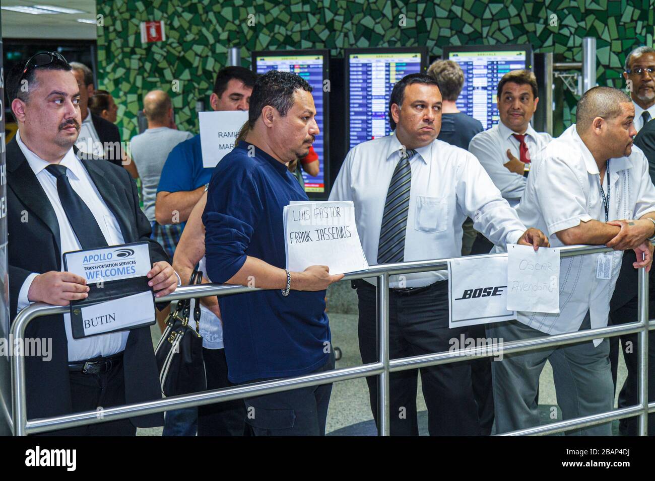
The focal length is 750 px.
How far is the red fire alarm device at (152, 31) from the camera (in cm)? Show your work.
Edge pixels: (140, 31), (165, 31)
Physical size ≈ 23.4 cm
Size in pixels = 165 - 140 = 25 px
Distance from the camera = focal length · physical size / size in pixels = 750 · 23.4 / 25 = 702.0 cm
